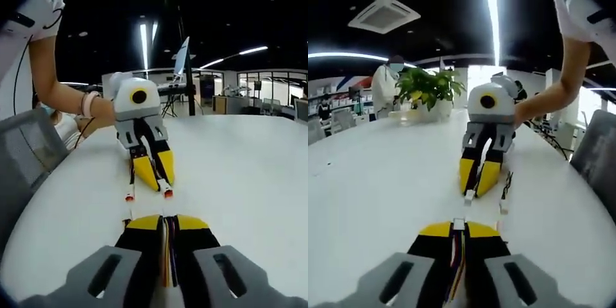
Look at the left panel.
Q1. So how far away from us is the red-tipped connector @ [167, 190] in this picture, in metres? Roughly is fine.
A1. 0.16 metres

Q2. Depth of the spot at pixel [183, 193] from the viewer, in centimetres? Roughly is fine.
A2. 16 centimetres

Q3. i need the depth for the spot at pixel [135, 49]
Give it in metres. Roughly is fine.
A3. 3.54 metres

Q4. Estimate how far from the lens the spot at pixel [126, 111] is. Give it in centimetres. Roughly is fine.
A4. 21 centimetres

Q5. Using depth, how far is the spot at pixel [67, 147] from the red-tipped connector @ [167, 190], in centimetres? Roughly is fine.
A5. 79 centimetres

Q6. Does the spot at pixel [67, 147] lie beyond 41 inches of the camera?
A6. no

